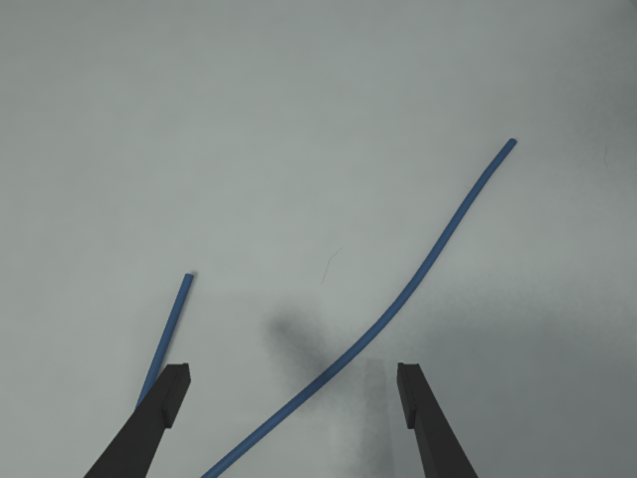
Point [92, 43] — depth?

10.6 in

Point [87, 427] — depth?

6.8 in

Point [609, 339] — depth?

6.8 in

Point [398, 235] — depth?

7.8 in

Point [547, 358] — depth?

6.7 in

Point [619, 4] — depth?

9.8 in

